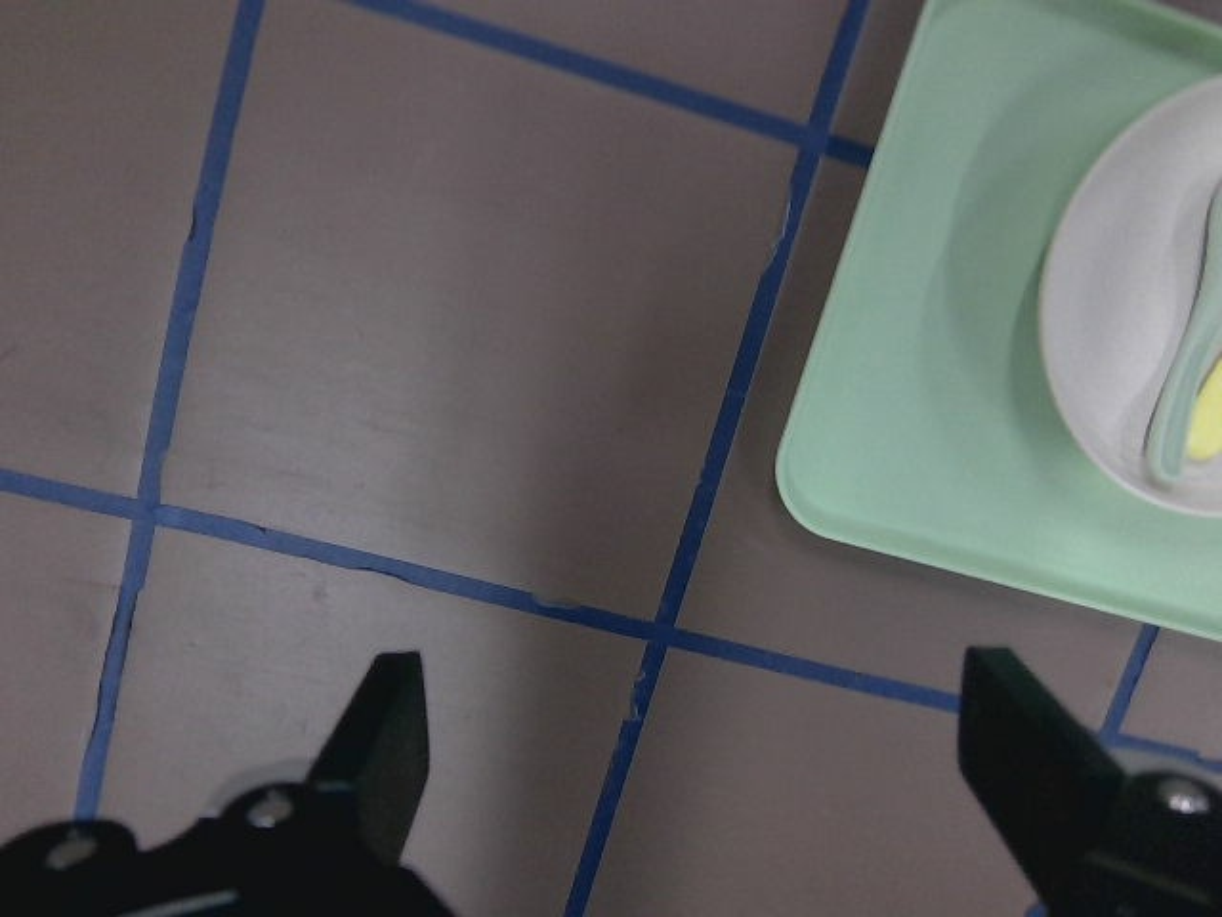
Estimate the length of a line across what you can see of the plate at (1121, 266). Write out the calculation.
Physical size ≈ 15.9 cm
Edges: (1130, 127), (1130, 491)
Size in the image = 491 - 127 = 364 px
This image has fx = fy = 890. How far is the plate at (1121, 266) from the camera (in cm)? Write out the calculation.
Distance = focal length · physical size / size in the image = 890 · 15.9 / 364 = 38.9 cm
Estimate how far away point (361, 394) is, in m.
0.392
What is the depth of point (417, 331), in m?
0.390
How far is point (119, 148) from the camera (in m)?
0.366
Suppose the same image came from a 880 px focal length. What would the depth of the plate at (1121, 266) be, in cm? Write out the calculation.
Distance = focal length · physical size / size in the image = 880 · 15.9 / 364 = 38.4 cm
